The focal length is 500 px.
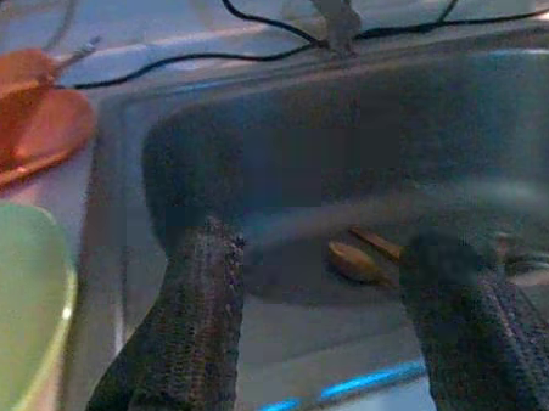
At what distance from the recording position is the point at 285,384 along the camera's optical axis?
165 mm

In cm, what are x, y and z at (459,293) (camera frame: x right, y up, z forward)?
(3.0, -1.4, 7.7)

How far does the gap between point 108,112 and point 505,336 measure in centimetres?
42.4

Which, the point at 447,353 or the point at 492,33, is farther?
the point at 492,33

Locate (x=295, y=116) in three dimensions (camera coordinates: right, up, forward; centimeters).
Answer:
(2.1, 8.9, 50.7)

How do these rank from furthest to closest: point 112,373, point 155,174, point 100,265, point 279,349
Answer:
point 155,174 > point 100,265 > point 279,349 > point 112,373

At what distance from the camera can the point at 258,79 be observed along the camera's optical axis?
0.496 meters

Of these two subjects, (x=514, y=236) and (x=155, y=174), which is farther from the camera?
(x=514, y=236)

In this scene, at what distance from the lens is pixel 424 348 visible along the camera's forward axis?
0.087m

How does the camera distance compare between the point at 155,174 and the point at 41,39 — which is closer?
the point at 155,174

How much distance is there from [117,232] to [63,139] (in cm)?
14.4

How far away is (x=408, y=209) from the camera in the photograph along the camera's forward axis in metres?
0.567

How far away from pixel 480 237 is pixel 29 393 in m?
0.477

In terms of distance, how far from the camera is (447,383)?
0.248ft

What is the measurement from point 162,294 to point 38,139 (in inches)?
13.10

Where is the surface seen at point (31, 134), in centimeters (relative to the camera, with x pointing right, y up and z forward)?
(-17.8, 5.1, 36.5)

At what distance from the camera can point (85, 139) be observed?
38.5 cm

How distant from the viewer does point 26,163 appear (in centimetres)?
33.9

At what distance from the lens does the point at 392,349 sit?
0.175 m

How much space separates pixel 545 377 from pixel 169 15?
0.527 meters

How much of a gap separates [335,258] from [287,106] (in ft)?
0.528

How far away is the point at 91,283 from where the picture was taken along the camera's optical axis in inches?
8.84

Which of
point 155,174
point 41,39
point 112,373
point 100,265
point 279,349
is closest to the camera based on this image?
point 112,373
